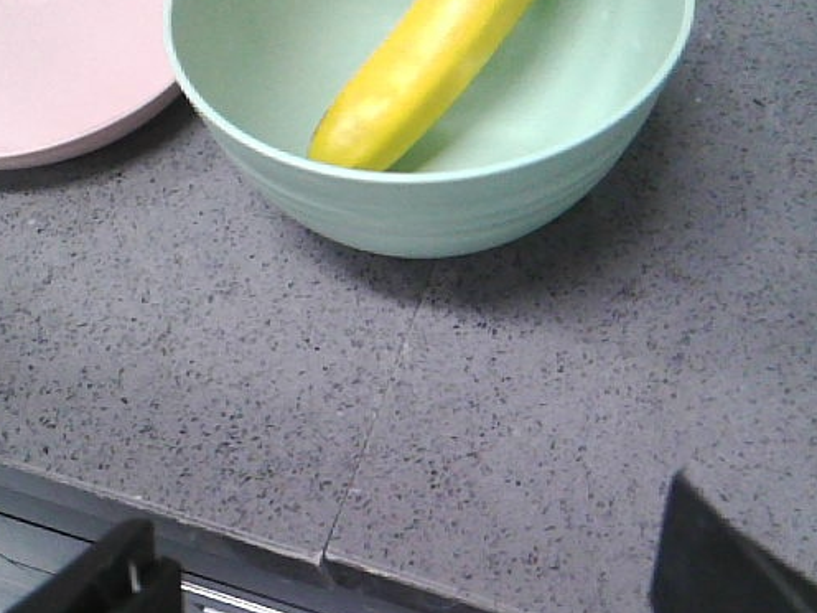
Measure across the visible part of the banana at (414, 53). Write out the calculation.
True span ≈ 4.0 cm
Opposite edges: (389, 33), (462, 92)
Apparent span = √((462 - 389)² + (92 - 33)²) = 94 px
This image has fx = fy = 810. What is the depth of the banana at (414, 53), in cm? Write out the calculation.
Depth = focal length · true span / apparent span = 810 · 4.0 / 94 = 34.5 cm
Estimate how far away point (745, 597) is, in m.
0.088
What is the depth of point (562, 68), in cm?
37.8
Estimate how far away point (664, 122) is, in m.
0.389
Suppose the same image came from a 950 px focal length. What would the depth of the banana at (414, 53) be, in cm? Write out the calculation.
Depth = focal length · true span / apparent span = 950 · 4.0 / 94 = 40.4 cm
